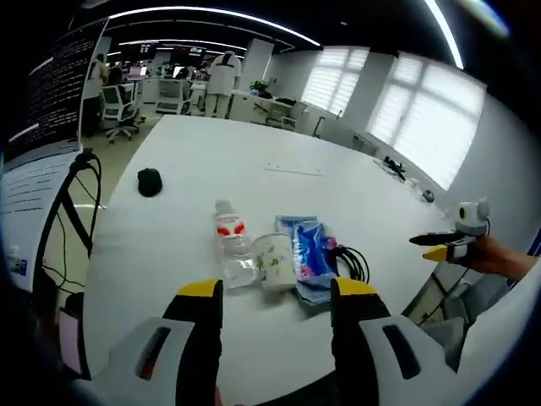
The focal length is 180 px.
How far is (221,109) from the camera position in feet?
8.41

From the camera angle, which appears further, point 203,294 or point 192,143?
point 192,143

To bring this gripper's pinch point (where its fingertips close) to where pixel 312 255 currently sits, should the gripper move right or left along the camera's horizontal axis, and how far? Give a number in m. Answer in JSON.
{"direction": "right", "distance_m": 0.070}

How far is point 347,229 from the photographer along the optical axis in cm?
47.5

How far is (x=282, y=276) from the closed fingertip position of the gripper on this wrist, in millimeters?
128

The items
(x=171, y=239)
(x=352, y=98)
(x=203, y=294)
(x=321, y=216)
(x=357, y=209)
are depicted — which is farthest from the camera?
(x=352, y=98)

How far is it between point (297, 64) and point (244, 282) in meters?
6.09

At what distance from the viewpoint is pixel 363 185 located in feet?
2.69

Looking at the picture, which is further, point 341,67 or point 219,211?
point 341,67

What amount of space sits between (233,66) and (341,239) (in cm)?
288.2

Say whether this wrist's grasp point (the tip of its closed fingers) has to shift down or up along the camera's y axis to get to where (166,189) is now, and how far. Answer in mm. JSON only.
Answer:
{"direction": "up", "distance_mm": 80}

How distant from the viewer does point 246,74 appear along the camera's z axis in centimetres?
474.0

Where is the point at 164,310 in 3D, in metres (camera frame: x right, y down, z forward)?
(-0.158, 0.153, 0.180)

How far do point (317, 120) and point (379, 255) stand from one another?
356.6 cm

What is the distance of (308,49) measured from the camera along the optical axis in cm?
398.1

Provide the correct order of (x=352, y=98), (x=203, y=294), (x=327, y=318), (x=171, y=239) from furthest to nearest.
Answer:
(x=352, y=98) → (x=171, y=239) → (x=327, y=318) → (x=203, y=294)

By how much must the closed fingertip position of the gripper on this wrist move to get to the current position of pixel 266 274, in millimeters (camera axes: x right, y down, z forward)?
(-12, 54, 120)

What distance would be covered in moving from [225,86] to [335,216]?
2661 millimetres

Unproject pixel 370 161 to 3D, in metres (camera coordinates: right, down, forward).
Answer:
(0.833, -0.355, 1.400)

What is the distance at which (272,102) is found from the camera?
10.591 ft

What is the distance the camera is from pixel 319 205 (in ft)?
1.73

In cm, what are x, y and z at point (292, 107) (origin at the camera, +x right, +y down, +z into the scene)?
(33.5, -193.5, 330.7)

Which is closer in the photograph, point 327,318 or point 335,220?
point 327,318

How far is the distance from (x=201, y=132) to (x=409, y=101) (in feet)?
9.90

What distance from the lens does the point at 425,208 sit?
3.386 feet

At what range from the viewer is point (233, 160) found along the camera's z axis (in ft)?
1.93

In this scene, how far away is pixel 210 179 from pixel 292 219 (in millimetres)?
241
